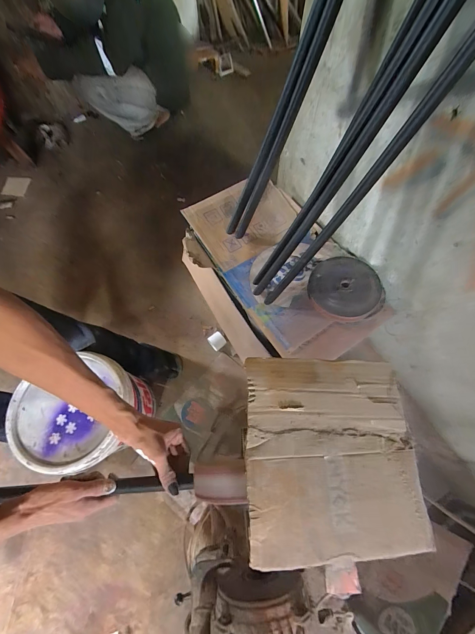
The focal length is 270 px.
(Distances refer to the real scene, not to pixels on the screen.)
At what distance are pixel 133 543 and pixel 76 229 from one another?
140.2 centimetres

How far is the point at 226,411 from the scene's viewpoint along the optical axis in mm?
1052

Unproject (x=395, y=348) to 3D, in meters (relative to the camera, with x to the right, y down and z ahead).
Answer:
(0.538, 0.108, 0.927)

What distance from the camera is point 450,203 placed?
560 mm

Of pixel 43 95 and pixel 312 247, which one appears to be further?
pixel 43 95

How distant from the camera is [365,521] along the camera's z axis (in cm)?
29.8

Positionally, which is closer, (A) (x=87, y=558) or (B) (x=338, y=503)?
(B) (x=338, y=503)

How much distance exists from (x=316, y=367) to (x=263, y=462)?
13.7 centimetres

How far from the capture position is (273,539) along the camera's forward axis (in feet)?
0.919

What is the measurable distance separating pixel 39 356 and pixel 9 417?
56.2cm

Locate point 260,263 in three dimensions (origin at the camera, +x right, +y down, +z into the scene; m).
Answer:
(0.074, -0.172, 0.869)

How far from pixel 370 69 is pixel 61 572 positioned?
1656 millimetres

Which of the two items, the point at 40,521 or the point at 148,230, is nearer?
the point at 40,521

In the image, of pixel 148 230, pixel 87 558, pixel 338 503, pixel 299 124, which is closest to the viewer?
pixel 338 503

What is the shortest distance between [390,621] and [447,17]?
137.2cm

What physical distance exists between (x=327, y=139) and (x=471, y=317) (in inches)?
23.43

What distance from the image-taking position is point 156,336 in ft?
3.931

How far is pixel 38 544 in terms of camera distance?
920 millimetres

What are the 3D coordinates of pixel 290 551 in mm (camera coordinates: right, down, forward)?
(54, 240, 279)

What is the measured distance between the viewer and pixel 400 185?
644mm

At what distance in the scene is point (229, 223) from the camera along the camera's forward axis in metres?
0.900

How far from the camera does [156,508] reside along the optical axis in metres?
0.951

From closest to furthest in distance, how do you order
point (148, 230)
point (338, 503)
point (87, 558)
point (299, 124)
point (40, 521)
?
point (338, 503)
point (40, 521)
point (299, 124)
point (87, 558)
point (148, 230)
